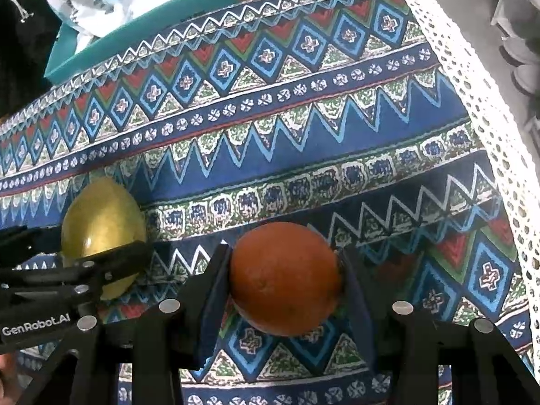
From the camera's viewpoint, the farther of the yellow pear and the orange seen at column 285, row 274 is the yellow pear.
The true width of the orange seen at column 285, row 274 is 42 millimetres.
The direct distance between the cloth seen at column 315, row 109 and the yellow pear seen at column 103, row 219 works out to 159 millimetres.
